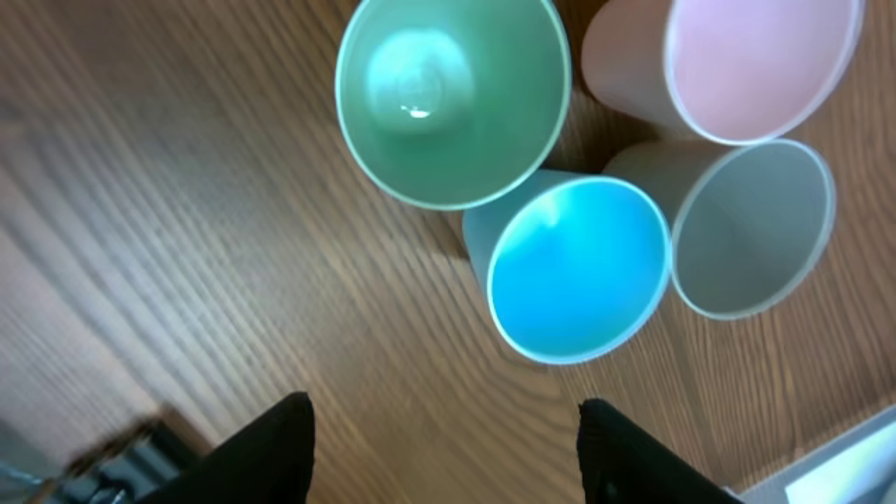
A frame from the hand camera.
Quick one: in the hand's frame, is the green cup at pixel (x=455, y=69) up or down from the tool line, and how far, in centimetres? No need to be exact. 6 cm up
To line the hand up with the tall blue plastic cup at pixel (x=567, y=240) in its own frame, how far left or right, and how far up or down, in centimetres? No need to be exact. 6 cm to the right, 3 cm down
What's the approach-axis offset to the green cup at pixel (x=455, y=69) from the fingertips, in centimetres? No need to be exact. 16 cm
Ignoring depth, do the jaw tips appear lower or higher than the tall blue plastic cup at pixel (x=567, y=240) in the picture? lower
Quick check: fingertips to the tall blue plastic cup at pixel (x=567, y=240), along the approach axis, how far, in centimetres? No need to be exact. 16 cm
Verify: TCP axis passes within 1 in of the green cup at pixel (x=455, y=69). no
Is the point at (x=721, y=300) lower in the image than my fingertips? no
